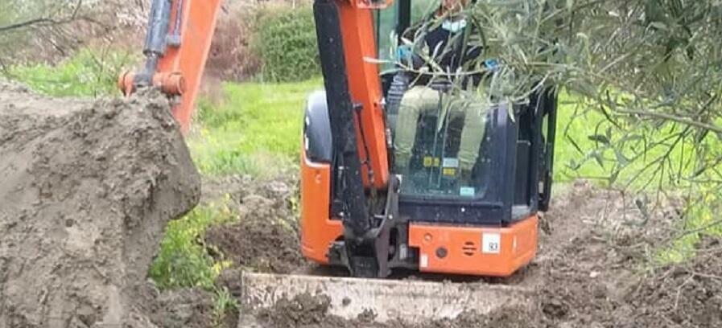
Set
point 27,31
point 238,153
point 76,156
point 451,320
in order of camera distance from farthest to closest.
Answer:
point 238,153 > point 27,31 > point 451,320 > point 76,156

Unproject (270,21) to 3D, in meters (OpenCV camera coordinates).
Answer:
(-1.65, -2.59, 22.97)

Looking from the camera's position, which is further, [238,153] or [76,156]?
[238,153]

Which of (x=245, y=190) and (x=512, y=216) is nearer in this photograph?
(x=512, y=216)

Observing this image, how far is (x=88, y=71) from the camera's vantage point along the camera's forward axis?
44.0 feet

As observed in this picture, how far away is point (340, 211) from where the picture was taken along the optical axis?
7355 millimetres

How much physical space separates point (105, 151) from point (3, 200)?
474mm

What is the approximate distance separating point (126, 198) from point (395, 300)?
6.75 feet

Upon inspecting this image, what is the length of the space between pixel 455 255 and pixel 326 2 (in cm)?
165

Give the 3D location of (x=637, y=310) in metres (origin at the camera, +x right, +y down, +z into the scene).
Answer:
(1.61, 0.86, 7.39)

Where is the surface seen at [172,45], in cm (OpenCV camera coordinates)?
(-86, -54, 578)

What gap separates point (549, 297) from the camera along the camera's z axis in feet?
24.6

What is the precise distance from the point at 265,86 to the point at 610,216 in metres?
12.7

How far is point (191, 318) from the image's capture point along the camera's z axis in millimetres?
6570

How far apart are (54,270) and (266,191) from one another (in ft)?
21.5

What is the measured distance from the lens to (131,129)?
5273 mm

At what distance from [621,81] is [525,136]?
15.1 feet

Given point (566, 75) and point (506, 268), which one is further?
point (506, 268)

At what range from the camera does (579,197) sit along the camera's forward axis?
38.8 feet

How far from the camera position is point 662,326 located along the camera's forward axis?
700 centimetres

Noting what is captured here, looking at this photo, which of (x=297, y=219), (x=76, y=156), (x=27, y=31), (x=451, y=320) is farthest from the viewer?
(x=297, y=219)

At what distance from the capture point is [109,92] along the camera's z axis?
35.3ft

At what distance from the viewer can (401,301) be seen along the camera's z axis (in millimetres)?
6750
